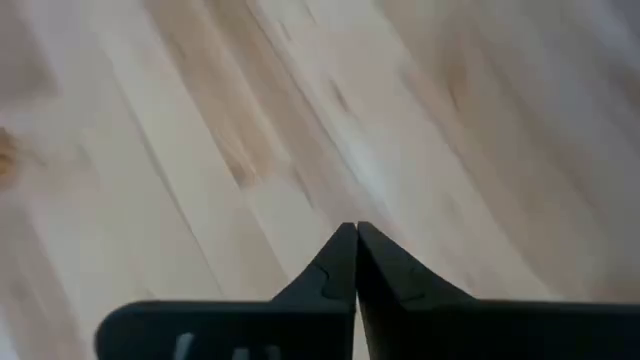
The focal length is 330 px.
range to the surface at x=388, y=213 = 24 centimeters
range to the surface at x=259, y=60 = 27 centimeters
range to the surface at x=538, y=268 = 22 centimeters
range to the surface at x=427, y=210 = 24 centimeters
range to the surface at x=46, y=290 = 22 centimeters
